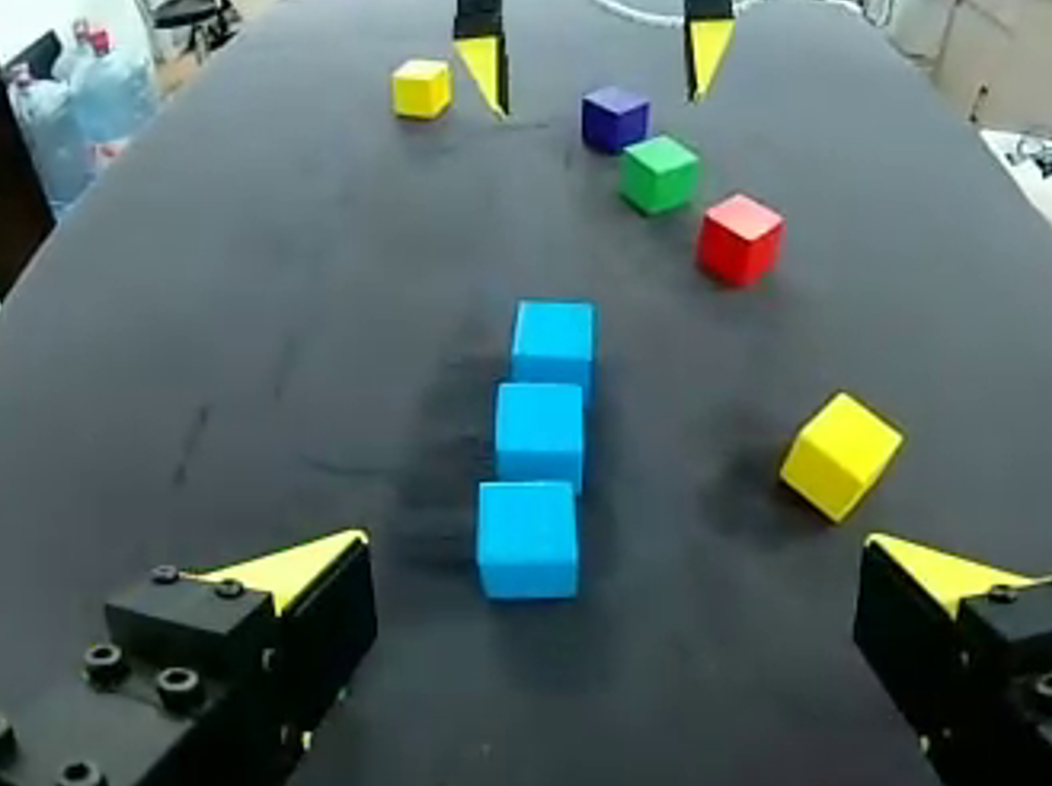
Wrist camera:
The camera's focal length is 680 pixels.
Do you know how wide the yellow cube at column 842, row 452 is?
The real-world width of the yellow cube at column 842, row 452 is close to 1.6 inches.
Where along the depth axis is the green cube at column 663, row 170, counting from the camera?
From the viewpoint of this photo, the green cube at column 663, row 170 is 14.1 inches away.
